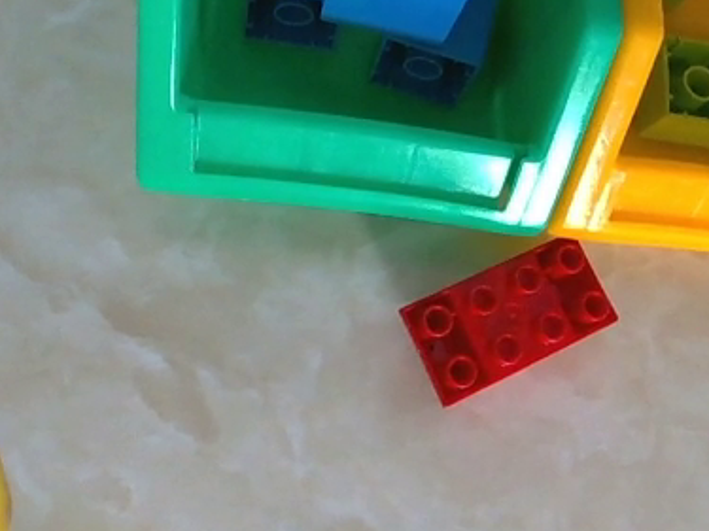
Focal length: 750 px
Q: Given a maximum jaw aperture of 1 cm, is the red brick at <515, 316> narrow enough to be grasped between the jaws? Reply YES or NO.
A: NO.
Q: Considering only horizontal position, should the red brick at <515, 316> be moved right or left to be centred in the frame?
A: Left.
